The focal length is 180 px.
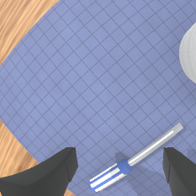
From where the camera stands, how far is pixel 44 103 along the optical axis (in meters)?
0.176

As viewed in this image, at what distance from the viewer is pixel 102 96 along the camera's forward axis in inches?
6.54

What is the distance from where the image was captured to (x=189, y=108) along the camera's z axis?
15.6cm

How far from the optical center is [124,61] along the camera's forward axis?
0.516 ft

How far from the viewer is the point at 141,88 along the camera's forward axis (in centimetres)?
16.0

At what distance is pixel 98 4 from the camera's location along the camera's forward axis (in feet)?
0.493

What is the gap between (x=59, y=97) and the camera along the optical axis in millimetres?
173

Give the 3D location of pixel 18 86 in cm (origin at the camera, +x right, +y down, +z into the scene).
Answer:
(-8.4, -1.0, 17.7)

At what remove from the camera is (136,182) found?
180 millimetres

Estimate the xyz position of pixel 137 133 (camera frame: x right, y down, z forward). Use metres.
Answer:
(0.038, 0.035, 0.169)

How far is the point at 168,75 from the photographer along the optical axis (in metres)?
0.154
